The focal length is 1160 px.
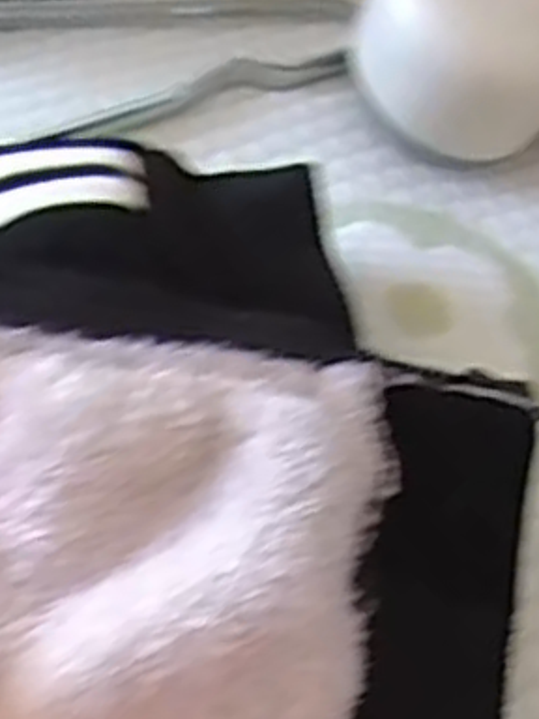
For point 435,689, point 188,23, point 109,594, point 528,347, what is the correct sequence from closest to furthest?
1. point 109,594
2. point 435,689
3. point 528,347
4. point 188,23

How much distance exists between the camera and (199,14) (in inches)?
18.69

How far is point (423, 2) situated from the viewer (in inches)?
15.76

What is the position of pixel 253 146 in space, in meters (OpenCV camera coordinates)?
(-0.006, -0.078, 0.430)

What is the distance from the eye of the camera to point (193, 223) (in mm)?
336

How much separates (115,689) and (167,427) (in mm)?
61

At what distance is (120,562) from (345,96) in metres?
0.233

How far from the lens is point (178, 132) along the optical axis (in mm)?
433

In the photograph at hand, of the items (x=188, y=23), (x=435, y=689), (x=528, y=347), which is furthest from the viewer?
(x=188, y=23)

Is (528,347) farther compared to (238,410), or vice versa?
(528,347)

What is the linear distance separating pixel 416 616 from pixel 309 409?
6.3 cm

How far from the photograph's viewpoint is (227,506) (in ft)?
0.886

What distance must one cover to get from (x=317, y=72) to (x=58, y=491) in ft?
0.776

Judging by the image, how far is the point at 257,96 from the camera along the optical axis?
446 millimetres

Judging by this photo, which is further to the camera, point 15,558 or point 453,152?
point 453,152

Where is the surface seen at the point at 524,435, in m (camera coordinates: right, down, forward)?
(0.072, 0.021, 0.324)

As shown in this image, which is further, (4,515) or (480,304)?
(480,304)

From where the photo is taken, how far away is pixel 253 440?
0.274m

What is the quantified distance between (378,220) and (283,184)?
59mm

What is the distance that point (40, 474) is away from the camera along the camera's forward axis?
0.890 ft

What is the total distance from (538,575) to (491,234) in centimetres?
13.3

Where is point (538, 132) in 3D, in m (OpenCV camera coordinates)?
(0.098, -0.083, 0.427)

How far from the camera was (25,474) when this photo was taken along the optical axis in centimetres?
27.3
